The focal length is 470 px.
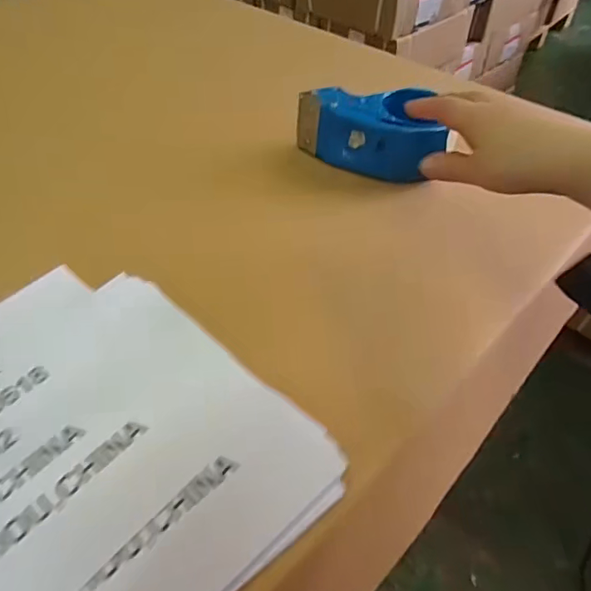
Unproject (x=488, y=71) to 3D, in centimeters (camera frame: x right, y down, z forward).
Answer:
(77.0, -89.3, 202.5)

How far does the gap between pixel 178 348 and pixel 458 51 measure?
1883 mm

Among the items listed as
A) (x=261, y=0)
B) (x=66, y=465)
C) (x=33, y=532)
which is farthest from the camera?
(x=261, y=0)

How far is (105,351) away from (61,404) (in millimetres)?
47

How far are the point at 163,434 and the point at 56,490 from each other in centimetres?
6.8

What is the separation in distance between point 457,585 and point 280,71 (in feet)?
3.952

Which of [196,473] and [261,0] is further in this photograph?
[261,0]

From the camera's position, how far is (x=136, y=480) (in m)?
0.274

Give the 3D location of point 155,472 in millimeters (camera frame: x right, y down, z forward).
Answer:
(-86, 109, 278)

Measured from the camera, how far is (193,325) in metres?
0.349

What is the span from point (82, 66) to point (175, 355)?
708 mm

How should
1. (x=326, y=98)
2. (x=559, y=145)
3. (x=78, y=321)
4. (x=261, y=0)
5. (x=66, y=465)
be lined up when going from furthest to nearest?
1. (x=261, y=0)
2. (x=326, y=98)
3. (x=78, y=321)
4. (x=559, y=145)
5. (x=66, y=465)

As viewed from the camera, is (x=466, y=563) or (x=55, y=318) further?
(x=466, y=563)

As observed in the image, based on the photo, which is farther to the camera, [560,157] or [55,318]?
[55,318]

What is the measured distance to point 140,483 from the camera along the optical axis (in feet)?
0.896

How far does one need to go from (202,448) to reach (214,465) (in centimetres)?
1.4

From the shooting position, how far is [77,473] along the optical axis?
0.274m

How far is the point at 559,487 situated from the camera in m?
1.381

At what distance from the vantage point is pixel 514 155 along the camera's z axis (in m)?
0.327

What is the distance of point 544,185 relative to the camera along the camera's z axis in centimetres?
31.8

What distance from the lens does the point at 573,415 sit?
146.1cm

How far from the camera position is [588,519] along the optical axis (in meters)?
1.312

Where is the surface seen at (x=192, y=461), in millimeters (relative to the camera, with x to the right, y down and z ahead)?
(-64, 103, 282)
